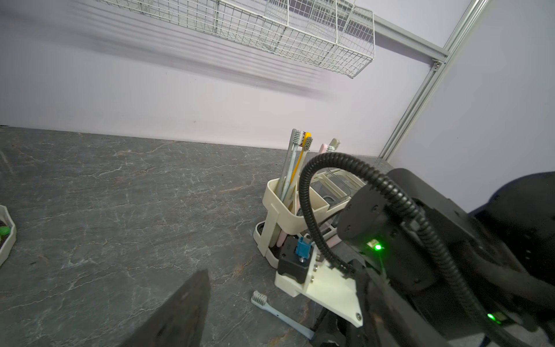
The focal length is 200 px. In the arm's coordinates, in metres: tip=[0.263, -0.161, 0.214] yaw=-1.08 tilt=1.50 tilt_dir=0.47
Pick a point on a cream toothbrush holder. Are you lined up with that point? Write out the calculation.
Cream toothbrush holder: at (282, 207)
Where the gripper would land, going straight down: below the image
Offset right in the image ≈ 0.028 m
Offset up in the image ≈ 0.154 m
Image right, in the arm's axes = (cos(yaw), sin(yaw)) = (cos(-1.08), sin(-1.08)) = (0.471, -0.882)
Image up, in the arm's axes = (-sin(yaw), cos(yaw)) = (0.882, 0.471)
Move = offset right × image right + offset up × image up = 0.028 × (0.471, -0.882) + 0.154 × (0.882, 0.471) = (0.149, 0.048) m
New position = tip + move = (0.263, -0.161) + (0.149, 0.048) = (0.412, -0.113) m
Distance to move = √(0.149² + 0.048²) = 0.157 m
Lined up (within 0.02 m)? 0.157 ≥ 0.02, so no
